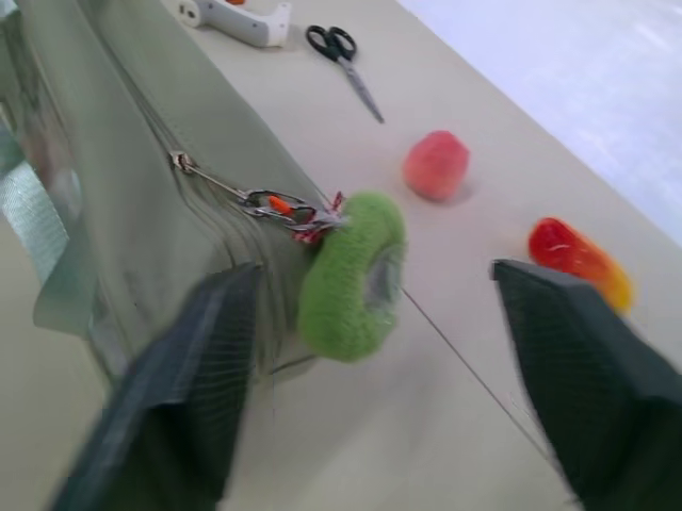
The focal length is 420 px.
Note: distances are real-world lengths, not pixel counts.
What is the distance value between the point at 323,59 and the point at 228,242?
47.8 centimetres

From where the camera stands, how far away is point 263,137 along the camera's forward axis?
0.575ft

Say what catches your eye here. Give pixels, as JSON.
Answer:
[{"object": "green plush keychain", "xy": [352, 274]}]

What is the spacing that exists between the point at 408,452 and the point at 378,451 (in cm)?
2.0

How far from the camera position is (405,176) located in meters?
0.404

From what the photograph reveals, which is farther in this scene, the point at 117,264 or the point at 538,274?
the point at 117,264

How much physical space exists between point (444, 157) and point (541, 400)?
35.1 cm

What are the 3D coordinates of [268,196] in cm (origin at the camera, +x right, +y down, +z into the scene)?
(-2.3, -2.1, 14.7)

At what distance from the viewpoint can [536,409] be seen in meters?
0.081

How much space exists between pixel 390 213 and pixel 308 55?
0.447m

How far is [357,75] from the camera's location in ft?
1.746

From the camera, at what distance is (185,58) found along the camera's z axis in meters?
0.200

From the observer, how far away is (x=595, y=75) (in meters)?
0.674

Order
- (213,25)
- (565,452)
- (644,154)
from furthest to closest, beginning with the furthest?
(644,154) → (213,25) → (565,452)

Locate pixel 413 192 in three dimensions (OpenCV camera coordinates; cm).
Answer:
(8.0, -6.4, 42.6)

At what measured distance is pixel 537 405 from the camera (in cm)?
8.1

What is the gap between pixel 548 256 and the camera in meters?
0.393

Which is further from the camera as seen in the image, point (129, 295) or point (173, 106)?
point (173, 106)
